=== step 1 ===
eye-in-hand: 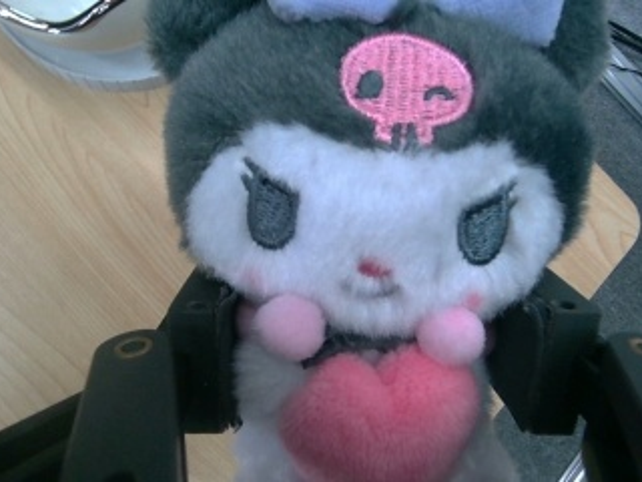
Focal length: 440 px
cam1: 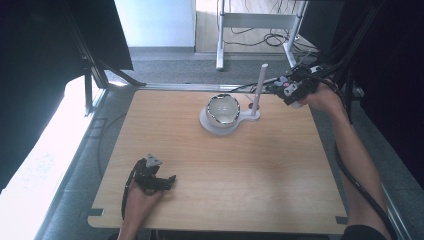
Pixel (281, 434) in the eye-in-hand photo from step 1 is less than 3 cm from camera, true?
nope
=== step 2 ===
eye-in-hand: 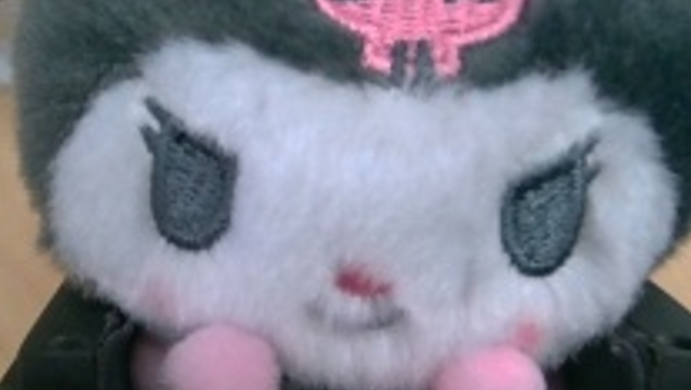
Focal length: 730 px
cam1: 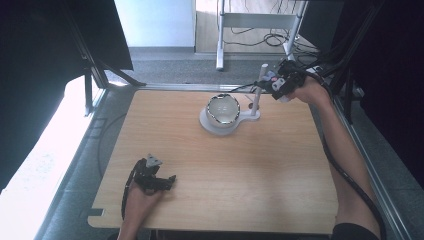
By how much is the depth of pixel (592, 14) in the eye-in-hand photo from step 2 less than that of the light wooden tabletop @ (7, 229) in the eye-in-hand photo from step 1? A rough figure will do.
21 cm
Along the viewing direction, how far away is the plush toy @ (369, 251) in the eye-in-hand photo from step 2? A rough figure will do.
roughly 7 cm
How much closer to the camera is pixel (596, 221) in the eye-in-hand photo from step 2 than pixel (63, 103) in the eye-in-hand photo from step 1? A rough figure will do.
21 cm
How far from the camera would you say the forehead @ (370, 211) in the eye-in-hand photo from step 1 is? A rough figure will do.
roughly 7 cm
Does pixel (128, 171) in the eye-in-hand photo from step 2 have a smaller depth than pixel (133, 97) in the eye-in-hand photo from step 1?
yep
